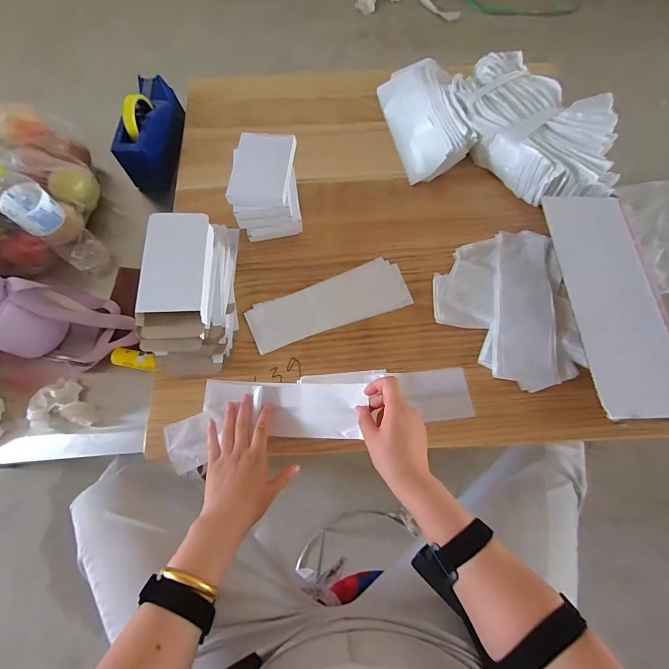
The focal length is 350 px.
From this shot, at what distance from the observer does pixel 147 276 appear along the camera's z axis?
0.47 m

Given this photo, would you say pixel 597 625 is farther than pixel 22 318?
Yes

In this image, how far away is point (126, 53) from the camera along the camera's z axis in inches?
57.35

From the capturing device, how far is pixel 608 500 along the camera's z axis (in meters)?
1.08

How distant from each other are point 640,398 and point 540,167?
1.225 ft

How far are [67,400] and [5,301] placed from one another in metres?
0.17

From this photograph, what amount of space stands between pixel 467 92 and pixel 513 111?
8.8 cm

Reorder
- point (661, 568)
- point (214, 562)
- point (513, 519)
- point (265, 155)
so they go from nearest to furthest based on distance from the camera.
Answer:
1. point (214, 562)
2. point (513, 519)
3. point (265, 155)
4. point (661, 568)

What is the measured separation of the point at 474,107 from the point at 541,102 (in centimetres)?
11.5

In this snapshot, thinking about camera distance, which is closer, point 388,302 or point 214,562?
point 214,562

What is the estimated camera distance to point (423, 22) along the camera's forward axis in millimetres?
1612

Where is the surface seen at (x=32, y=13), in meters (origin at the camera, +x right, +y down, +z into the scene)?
(-1.390, -1.479, 1.631)

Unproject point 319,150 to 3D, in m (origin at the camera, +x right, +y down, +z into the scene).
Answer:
(-0.028, -0.341, 0.658)

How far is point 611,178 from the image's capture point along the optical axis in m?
0.56

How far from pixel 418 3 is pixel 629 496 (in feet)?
6.81

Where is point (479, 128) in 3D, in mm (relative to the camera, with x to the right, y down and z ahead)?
(251, -355, 610)

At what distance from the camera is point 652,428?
50.1 centimetres

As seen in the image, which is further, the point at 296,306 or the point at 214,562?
the point at 296,306

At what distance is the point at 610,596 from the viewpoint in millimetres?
1019

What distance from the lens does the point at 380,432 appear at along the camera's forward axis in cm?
42.5

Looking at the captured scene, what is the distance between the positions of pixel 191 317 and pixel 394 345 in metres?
0.30

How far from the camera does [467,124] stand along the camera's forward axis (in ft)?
2.01

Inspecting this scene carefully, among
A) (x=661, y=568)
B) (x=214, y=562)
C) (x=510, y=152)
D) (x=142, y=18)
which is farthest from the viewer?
(x=142, y=18)
